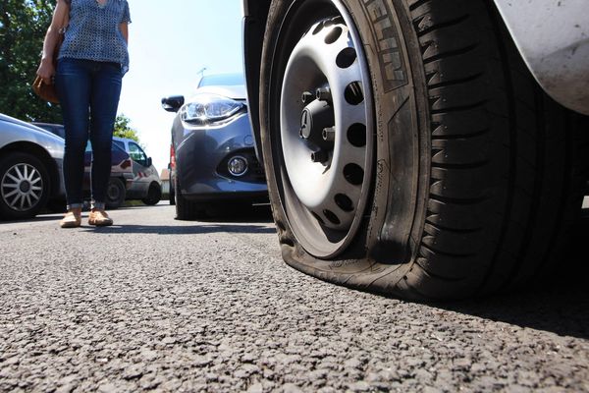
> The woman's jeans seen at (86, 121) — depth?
4.72 metres
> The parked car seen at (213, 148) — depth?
4.61 metres
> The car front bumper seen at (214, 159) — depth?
4.62 metres
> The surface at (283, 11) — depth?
2.94 metres
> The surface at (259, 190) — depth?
4.61 metres
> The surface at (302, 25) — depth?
2.95 metres
